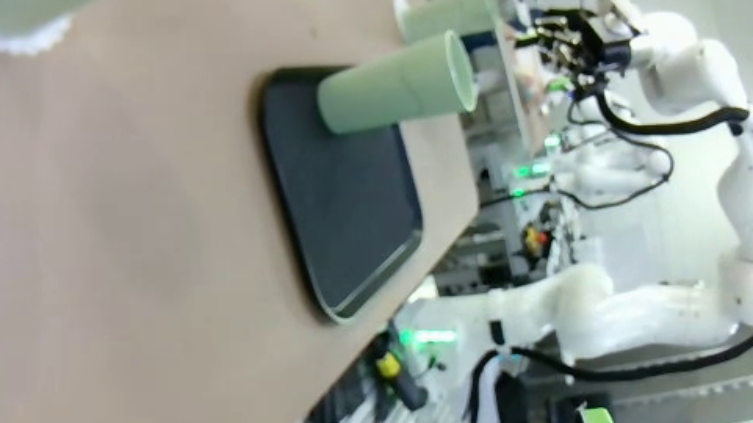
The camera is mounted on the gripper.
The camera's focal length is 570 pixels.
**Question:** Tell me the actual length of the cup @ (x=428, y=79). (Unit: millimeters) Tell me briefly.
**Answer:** Along its longest axis, the cup @ (x=428, y=79) measures 172 millimeters.

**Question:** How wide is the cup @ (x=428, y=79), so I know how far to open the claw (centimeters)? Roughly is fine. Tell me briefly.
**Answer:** A grasp on the cup @ (x=428, y=79) requires a jaw opening of about 7 centimeters.

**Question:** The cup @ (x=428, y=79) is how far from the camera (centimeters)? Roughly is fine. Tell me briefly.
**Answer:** The camera is separated from the cup @ (x=428, y=79) by 55 centimeters.

